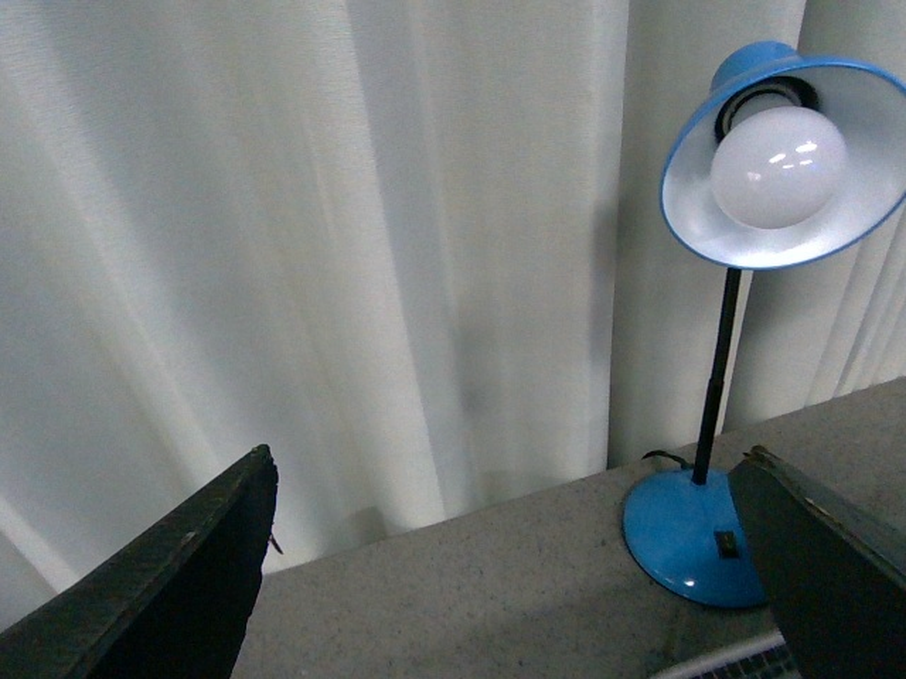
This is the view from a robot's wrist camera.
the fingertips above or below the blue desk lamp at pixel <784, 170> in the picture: below
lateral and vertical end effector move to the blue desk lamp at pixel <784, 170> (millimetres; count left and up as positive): (-154, 8)
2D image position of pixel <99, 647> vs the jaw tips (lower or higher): lower
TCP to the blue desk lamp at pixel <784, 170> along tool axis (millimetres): 202
